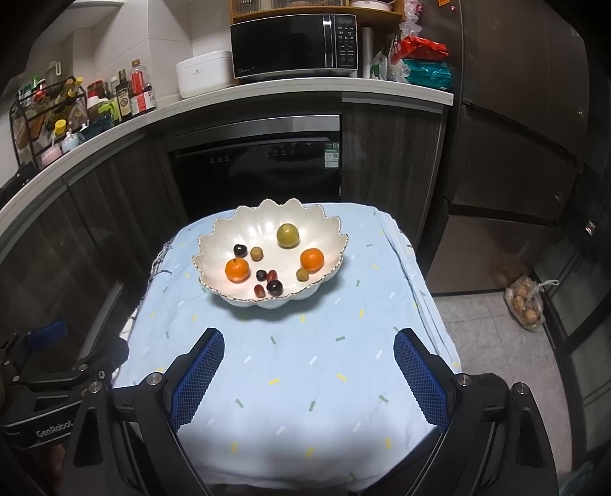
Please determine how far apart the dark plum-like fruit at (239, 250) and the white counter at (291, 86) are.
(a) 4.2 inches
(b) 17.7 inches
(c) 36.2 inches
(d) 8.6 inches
(b)

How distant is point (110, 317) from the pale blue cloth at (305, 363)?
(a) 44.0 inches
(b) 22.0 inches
(b)

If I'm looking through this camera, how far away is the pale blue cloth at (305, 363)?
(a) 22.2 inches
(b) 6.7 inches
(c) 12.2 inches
(c)

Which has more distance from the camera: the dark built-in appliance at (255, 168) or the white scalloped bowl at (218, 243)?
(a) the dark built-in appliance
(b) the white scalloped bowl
(a)

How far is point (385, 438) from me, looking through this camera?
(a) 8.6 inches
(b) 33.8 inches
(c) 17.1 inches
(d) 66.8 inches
(a)

